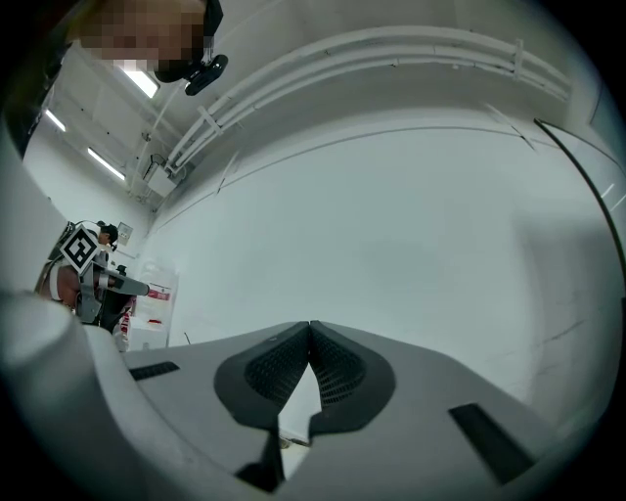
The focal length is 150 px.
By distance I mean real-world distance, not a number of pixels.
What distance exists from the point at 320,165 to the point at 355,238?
1.791 ft

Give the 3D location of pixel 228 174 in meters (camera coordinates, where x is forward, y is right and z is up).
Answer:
(1.448, -0.921, 0.820)

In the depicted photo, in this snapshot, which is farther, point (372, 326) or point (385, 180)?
point (385, 180)

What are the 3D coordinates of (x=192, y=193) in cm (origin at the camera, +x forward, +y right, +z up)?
(190.9, -187.5, 86.0)

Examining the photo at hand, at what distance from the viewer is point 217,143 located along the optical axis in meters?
2.153

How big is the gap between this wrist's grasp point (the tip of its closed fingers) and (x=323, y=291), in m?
0.400

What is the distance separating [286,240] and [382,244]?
1.327 feet

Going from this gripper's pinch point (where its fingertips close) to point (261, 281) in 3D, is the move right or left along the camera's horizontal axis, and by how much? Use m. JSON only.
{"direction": "left", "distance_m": 0.203}

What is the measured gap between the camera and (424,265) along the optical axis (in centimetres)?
39.0

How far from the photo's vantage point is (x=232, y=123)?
1260mm

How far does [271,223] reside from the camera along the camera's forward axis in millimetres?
755

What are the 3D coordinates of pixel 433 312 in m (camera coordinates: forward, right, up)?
(0.326, 0.351, -0.186)

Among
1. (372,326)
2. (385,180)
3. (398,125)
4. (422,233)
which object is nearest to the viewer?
(372,326)

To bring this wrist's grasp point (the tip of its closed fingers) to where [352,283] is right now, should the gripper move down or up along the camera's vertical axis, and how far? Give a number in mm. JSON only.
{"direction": "down", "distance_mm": 64}

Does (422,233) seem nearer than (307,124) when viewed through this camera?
Yes

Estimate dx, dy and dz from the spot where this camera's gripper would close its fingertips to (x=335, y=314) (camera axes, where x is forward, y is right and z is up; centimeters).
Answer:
(33.2, 8.9, -16.0)

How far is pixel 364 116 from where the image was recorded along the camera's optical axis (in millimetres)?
940

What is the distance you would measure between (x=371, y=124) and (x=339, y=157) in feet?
1.459

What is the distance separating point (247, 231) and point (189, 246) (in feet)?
2.683

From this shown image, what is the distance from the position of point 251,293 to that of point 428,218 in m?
0.766

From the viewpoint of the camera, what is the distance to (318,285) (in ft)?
1.666

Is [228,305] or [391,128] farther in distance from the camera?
[391,128]

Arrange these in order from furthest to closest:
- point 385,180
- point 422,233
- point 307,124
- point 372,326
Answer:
point 307,124
point 385,180
point 422,233
point 372,326

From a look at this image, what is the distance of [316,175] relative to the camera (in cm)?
78.5

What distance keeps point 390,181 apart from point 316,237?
1.358ft

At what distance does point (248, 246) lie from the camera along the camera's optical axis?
75.3cm

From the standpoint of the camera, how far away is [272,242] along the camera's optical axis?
69.2 centimetres
